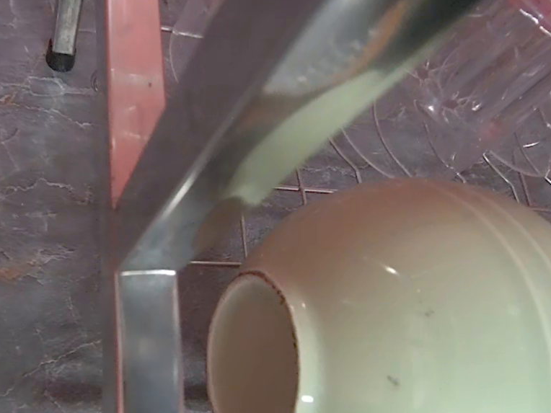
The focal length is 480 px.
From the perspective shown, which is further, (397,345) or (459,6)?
(397,345)

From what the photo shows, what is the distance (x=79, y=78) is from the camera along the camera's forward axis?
0.263 meters

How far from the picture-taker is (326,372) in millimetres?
119

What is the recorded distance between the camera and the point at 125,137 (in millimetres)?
93

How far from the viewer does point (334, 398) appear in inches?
4.65

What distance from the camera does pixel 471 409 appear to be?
4.63 inches

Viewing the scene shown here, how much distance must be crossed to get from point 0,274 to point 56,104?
9.5 centimetres

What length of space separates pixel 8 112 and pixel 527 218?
0.728 ft

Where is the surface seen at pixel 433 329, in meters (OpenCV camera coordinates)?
(0.033, 0.026, 0.121)

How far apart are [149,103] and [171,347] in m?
0.047

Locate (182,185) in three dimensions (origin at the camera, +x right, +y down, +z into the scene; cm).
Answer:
(-1.3, -0.3, 6.5)

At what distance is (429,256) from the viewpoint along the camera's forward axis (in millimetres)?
129

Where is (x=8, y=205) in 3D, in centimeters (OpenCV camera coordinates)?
(-13.0, -0.2, 21.5)

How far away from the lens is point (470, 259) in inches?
5.10

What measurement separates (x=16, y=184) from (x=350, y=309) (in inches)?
7.00

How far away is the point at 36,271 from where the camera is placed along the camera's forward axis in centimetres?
21.1

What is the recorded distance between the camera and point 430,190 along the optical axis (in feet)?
0.483

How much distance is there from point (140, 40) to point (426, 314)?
8.5 cm

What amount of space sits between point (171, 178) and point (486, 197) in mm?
105
